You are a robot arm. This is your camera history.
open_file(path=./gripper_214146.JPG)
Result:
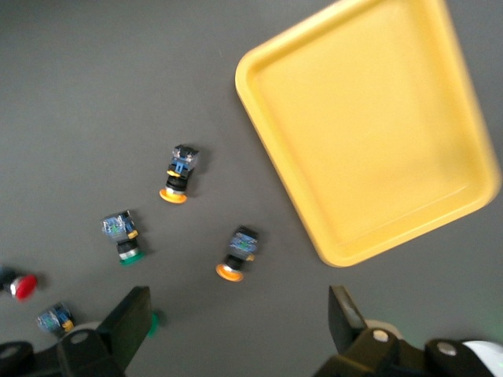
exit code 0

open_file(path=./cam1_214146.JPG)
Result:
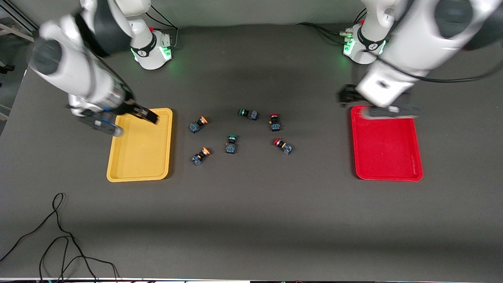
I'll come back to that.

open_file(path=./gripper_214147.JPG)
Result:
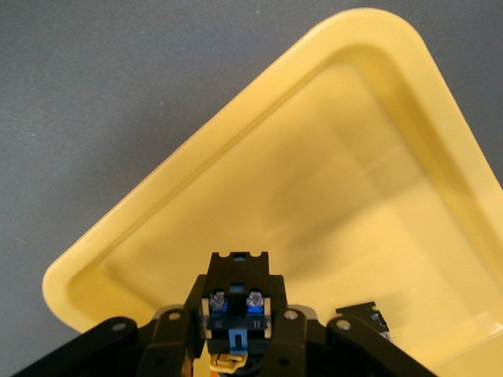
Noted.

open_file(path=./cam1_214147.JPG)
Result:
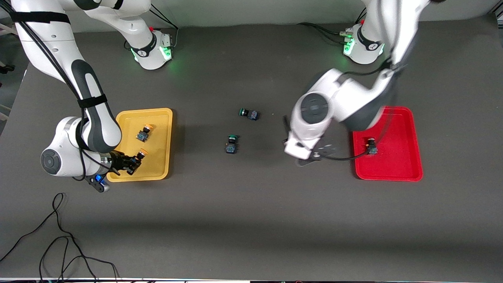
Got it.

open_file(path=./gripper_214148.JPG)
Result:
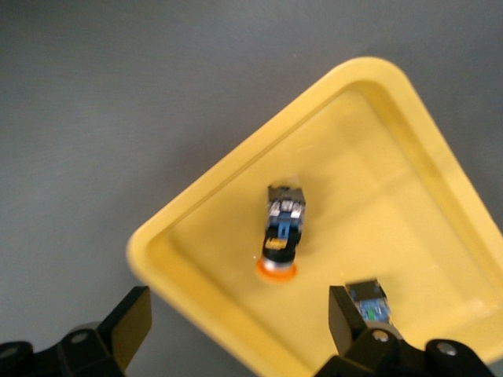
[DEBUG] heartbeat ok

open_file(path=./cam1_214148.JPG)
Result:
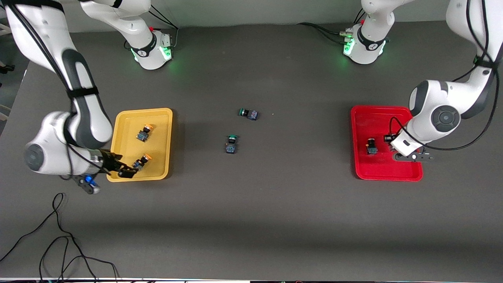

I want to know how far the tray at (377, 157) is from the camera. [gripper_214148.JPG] The tray at (377, 157) lies at roughly 25.5 cm from the camera.
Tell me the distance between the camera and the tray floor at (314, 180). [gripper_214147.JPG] Judging by eye, the tray floor at (314, 180) is 19.5 cm from the camera.
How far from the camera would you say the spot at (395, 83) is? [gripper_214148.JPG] The z-distance from the camera to the spot at (395, 83) is 21.0 cm.
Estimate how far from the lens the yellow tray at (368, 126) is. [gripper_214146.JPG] The yellow tray at (368, 126) appears at a camera distance of 42.5 cm.
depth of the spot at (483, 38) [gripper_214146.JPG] The camera is separated from the spot at (483, 38) by 39.4 cm.
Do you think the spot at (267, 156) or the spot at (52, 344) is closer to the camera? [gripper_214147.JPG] Of the spot at (52, 344) and the spot at (267, 156), the one nearer the lens is the spot at (267, 156).
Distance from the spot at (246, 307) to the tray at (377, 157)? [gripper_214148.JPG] The 3D distance between the tray at (377, 157) and the spot at (246, 307) comes to 19.9 cm.
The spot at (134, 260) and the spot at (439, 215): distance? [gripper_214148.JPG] Going straight from the spot at (134, 260) to the spot at (439, 215) covers 27.6 cm.
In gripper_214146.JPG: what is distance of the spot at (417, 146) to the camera The picture puts the spot at (417, 146) at a depth of 43.1 cm.
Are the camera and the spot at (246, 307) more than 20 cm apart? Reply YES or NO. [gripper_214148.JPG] YES
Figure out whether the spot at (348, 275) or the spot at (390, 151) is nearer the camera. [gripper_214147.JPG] In the depth comparison of the spot at (390, 151) and the spot at (348, 275), the closer one is the spot at (390, 151).
